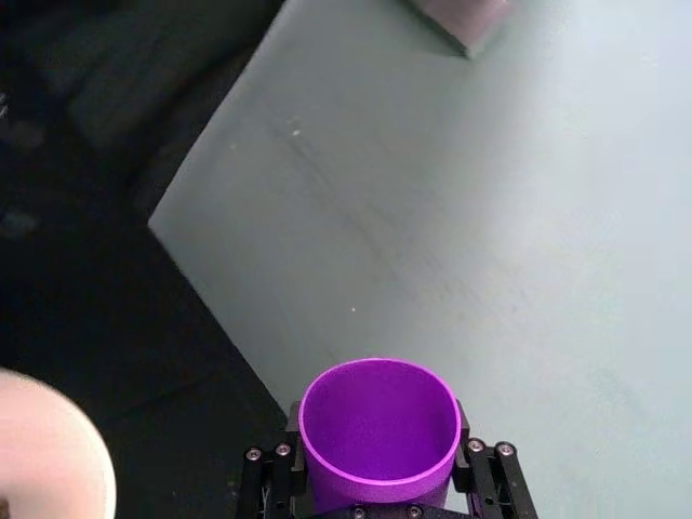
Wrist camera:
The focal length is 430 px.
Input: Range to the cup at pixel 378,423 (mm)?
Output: 168 mm
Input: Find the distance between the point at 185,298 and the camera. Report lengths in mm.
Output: 505 mm
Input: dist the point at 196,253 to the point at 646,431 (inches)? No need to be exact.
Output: 33 in
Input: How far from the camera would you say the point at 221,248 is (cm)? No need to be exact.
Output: 87 cm
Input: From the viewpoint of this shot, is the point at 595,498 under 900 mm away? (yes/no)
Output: yes
